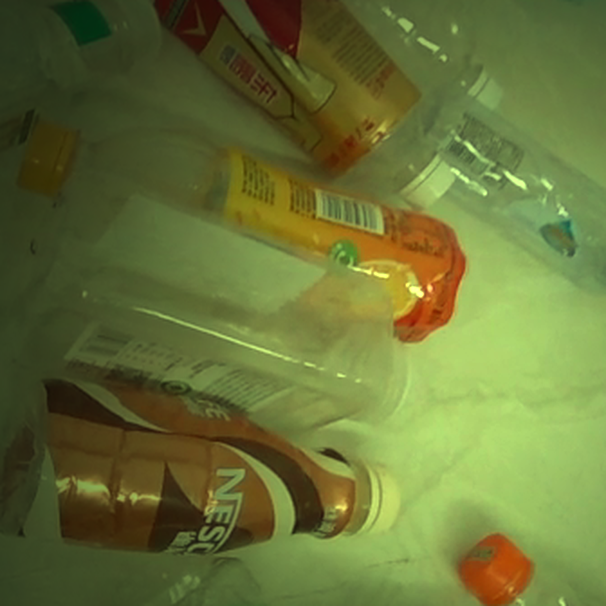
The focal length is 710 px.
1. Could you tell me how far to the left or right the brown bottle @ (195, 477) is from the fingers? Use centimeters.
left: 2.8
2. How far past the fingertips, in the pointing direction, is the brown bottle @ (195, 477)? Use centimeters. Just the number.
11.9
